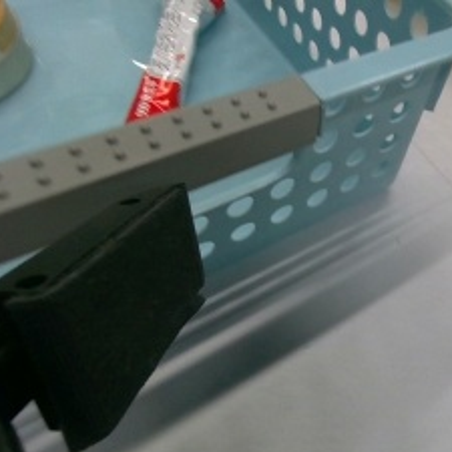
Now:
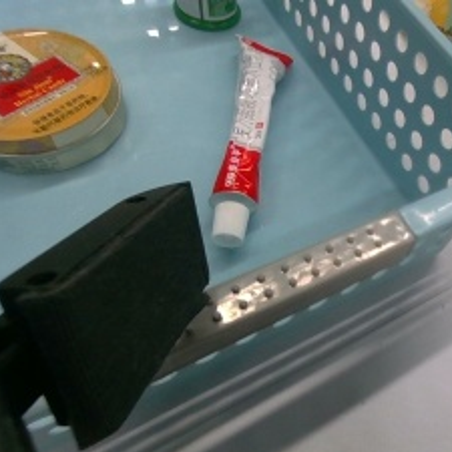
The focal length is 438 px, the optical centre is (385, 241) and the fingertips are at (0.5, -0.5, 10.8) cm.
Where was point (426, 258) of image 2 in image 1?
[373, 186]
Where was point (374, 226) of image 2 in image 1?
[267, 88]
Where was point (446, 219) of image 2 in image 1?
[364, 86]
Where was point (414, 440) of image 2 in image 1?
[368, 384]
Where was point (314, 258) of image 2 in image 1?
[186, 120]
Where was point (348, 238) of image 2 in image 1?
[233, 100]
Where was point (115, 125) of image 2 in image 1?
[15, 66]
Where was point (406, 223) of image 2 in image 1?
[309, 87]
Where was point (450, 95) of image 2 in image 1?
out of view
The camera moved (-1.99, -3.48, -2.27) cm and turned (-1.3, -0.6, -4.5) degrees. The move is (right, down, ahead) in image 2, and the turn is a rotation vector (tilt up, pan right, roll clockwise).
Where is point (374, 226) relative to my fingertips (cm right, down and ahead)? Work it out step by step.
Same point in image 1: (267, 88)
Lens distortion: small
With the camera's turn undone = (267, 88) rotated by (1.3, 0.6, 4.5) degrees = (284, 68)
Disparity in y = 68 − 226 = -158 px
Pixels from centre = 68 − 241 = -173 px
Depth = (focal length × move down − pixels from centre × move ahead) / disparity = (438 × (-3.48) − (-173) × (-2.27)) / (-158) = (-1524.24 − 392.71) / (-158) = -1916.95 / (-158) = 12.1 cm
Right of the camera = (x − centre x) × depth / focal length = (374 − 385) × 12.1 / 438 = -0.3 cm
Down from the camera = (y − centre y) × depth / focal length = (226 − 241) × 12.1 / 438 = -0.4 cm
Offset = (right, down, depth) − fingertips = (-0.3, -0.4, 12.1) − (0.5, -0.5, 10.8) = (-0.8, 0.1, 1.3) cm
Between the fingers? maybe
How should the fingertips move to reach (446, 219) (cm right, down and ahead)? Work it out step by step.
Same point in image 1: (364, 86)
Lens distortion: small
With the camera's turn undone = (364, 86) rotated by (1.3, 0.6, 4.5) degrees = (381, 74)
Disparity in y = 74 − 219 = -145 px
Pixels from centre = 74 − 241 = -167 px
Depth = (focal length × move down − pixels from centre × move ahead) / disparity = (438 × (-3.48) − (-167) × (-2.27)) / (-145) = (-1524.24 − 379.09) / (-145) = -1903.33 / (-145) = 13.1 cm
Right of the camera = (x − centre x) × depth / focal length = (446 − 385) × 13.1 / 438 = 1.8 cm
Down from the camera = (y − centre y) × depth / focal length = (219 − 241) × 13.1 / 438 = -0.7 cm
Offset = (right, down, depth) − fingertips = (1.8, -0.7, 13.1) − (0.5, -0.5, 10.8) = (1.3, -0.2, 2.3) cm
Between the fingers? no
